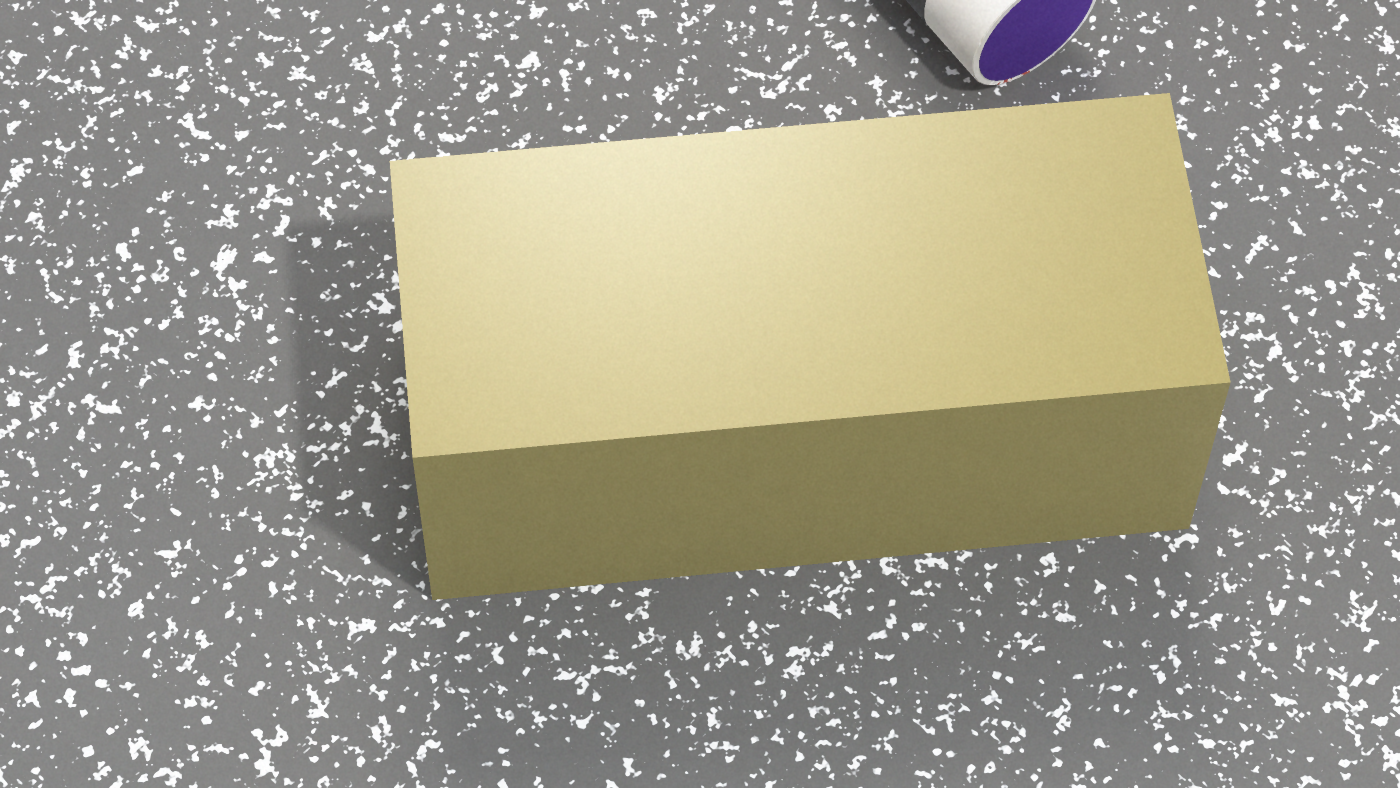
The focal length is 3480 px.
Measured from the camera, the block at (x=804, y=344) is 497 millimeters away.
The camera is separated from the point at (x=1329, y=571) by 531 millimeters.
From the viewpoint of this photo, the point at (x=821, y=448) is 498 millimeters away.
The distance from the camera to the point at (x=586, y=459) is 494 millimeters.
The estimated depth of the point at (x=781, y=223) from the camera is 507 millimeters.
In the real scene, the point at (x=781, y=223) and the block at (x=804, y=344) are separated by 21 millimeters, point to point.
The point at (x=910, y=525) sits 523 millimeters from the camera.
